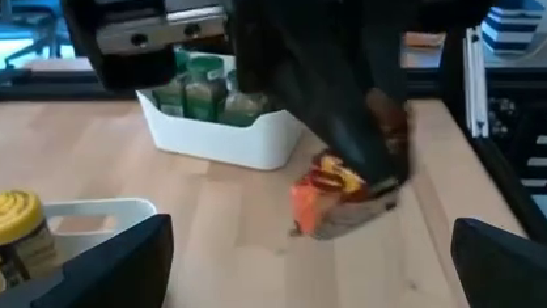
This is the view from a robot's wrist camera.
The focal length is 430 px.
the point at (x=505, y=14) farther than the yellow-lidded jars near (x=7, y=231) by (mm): 2704
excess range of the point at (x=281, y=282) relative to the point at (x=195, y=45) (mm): 203
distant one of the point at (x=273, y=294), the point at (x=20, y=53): point at (x=20, y=53)
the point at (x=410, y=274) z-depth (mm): 377
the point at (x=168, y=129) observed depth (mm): 512
